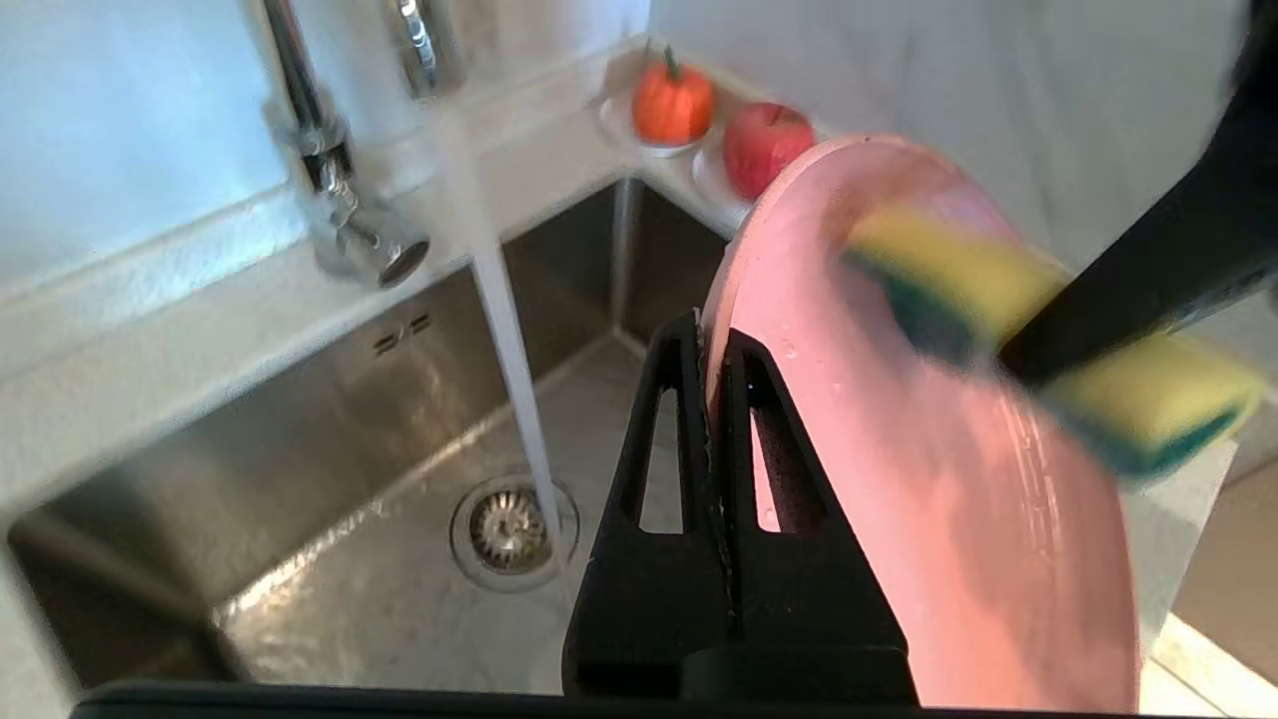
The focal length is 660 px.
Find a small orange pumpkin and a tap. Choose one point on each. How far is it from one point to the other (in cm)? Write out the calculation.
Small orange pumpkin: at (672, 108), depth: about 58.5 cm
Tap: at (370, 248), depth: about 40.4 cm
Gap in the image plane: about 25.2 cm
Depth gap = 58.5 - 40.4 = 18.1 cm
Total distance = sqrt(gap in the image plane^2 + depth gap^2) = sqrt(25.2^2 + 18.1^2) = 31.0 cm
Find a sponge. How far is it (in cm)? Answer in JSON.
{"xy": [1160, 397], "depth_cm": 13.3}
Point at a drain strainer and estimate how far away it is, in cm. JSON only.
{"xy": [499, 535], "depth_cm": 62.9}
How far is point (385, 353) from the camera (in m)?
0.522
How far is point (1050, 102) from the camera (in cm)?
44.5
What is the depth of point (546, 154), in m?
0.605
